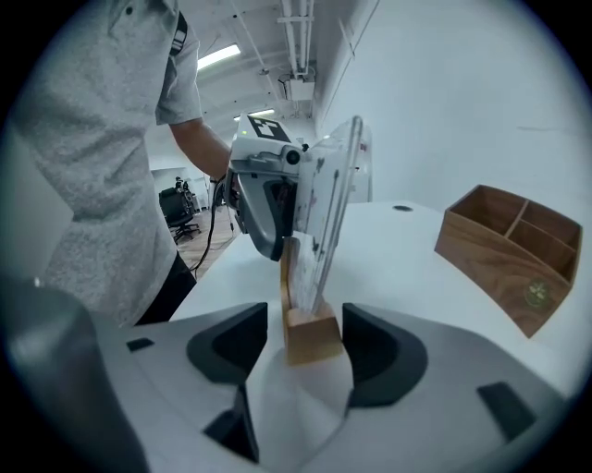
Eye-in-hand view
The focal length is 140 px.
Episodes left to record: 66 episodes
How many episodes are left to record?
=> There are 66 episodes left to record.
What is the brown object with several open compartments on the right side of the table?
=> It is a desk organizer.
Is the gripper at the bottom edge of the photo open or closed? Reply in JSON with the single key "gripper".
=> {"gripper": "open"}
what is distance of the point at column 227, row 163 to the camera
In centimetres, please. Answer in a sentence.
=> Its depth is about 23 cm.
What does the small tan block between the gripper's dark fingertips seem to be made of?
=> Wood
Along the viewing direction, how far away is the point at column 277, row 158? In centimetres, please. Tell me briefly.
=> 15 cm, roughly.
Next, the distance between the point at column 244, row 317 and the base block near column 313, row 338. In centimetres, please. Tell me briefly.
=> Close to 4 cm.
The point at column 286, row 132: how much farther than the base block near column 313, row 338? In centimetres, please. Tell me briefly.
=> 10 cm more distance.
